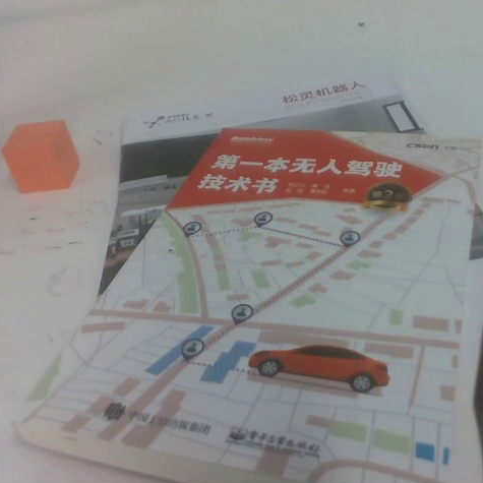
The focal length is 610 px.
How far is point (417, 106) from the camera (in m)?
0.456
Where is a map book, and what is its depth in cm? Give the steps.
Pixel: (269, 345)
Edges: (104, 292), (463, 324)
Span in pixels = sqrt((463 - 104)^2 + (324 - 292)^2) = 360 px
Actual span: about 17.7 cm
Depth = focal length * actual span / span in pixels = 610 * 17.7 / 360 = 30.0 cm
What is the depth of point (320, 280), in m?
0.307
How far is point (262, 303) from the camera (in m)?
0.299
